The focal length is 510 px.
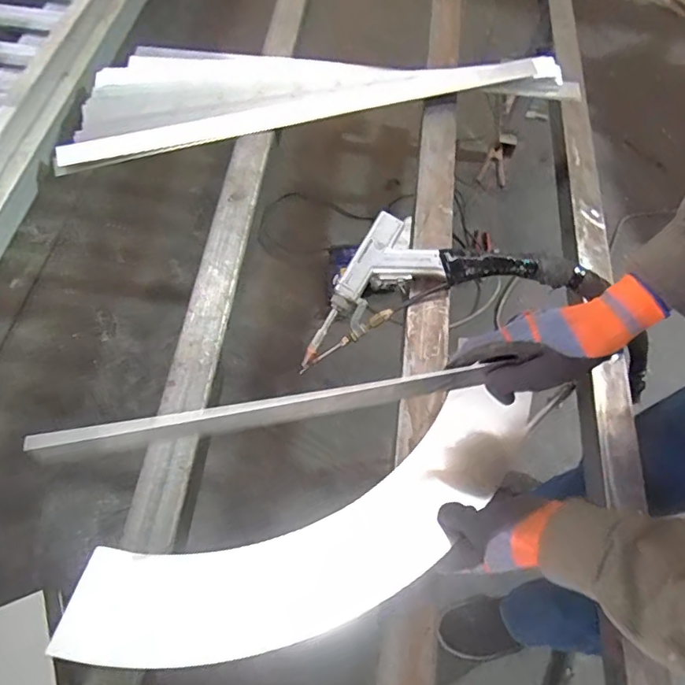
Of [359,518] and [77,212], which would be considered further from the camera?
[77,212]

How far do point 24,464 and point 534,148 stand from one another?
174.7cm

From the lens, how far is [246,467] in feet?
3.89

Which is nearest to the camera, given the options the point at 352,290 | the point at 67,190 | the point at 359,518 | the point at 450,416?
the point at 359,518

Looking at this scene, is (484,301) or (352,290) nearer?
(352,290)

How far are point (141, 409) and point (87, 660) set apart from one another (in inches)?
35.15

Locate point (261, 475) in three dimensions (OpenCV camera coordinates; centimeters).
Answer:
(-18.5, 30.5, 117.4)

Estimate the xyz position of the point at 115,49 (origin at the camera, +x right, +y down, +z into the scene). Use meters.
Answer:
(-0.491, -0.635, 1.110)

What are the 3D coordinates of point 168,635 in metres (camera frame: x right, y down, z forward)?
(-0.162, 0.274, 0.479)

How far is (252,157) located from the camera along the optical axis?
0.85 m

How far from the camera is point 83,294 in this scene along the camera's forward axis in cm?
144.7

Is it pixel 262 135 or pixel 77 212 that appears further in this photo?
pixel 77 212

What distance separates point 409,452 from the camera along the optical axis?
2.012 feet

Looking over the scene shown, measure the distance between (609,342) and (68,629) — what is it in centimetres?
56.5

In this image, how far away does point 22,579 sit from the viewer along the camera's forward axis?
41.70 inches

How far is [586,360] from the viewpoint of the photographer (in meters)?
0.47

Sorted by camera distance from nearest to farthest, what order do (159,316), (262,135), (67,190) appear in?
(262,135)
(159,316)
(67,190)

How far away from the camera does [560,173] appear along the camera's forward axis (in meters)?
1.09

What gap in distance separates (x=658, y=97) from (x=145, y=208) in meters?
1.99

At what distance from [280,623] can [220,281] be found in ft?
1.44

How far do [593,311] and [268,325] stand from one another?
3.227 ft

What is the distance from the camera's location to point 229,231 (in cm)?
76.5

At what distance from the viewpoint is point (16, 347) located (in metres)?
1.35
